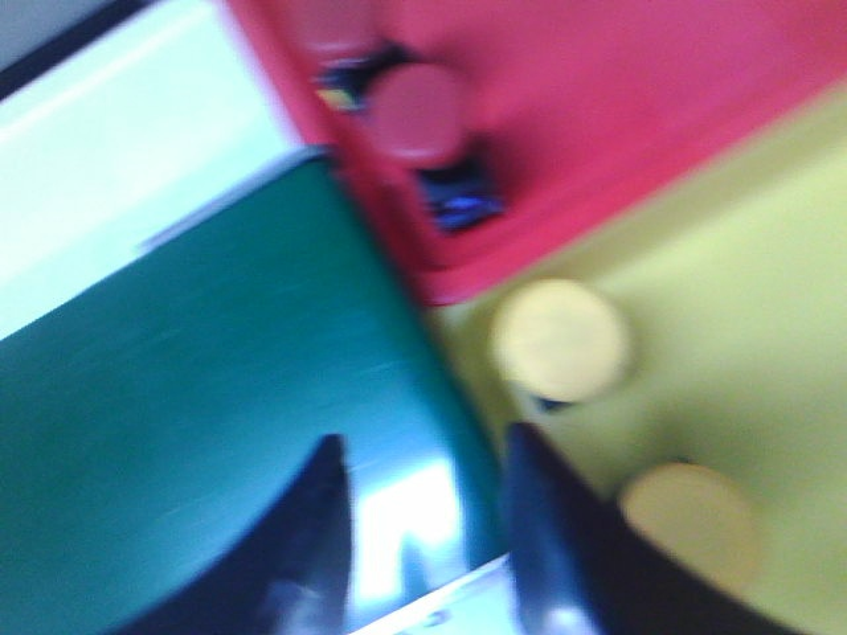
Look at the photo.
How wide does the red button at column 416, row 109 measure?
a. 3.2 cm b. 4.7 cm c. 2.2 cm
a
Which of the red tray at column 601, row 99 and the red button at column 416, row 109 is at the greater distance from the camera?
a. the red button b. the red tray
b
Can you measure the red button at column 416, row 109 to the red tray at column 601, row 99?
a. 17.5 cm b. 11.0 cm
b
